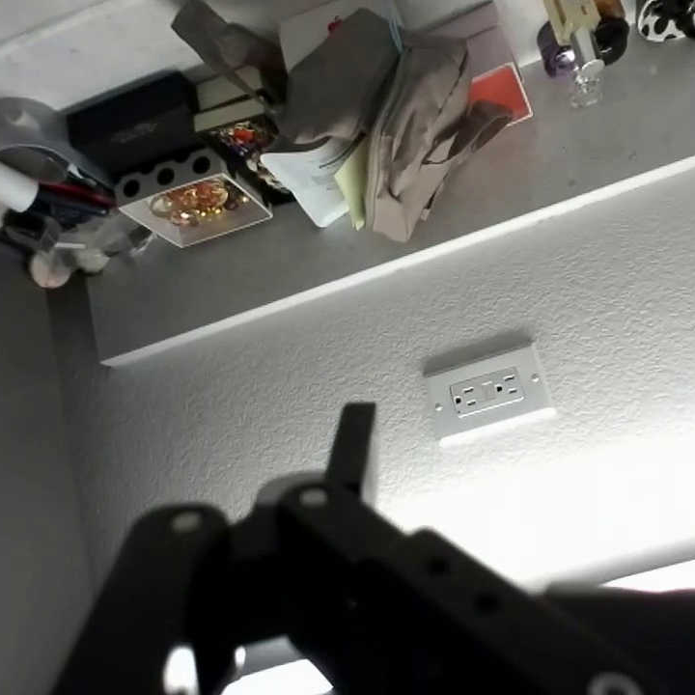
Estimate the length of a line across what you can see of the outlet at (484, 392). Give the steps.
Actual span ≈ 6.5 cm
Edge pixels: (453, 402), (520, 382)
Span in the image = √((520 - 453)² + (402 - 382)²) = 70 px
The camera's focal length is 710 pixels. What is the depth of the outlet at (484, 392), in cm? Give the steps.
Distance from the camera = focal length · actual span / span in the image = 710 · 6.5 / 70 = 65.9 cm
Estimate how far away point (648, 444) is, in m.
0.627
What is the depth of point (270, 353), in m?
0.691
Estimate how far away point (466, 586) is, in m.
0.088
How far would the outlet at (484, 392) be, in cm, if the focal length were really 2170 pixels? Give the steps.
Distance from the camera = focal length · actual span / span in the image = 2170 · 6.5 / 70 = 201.5 cm
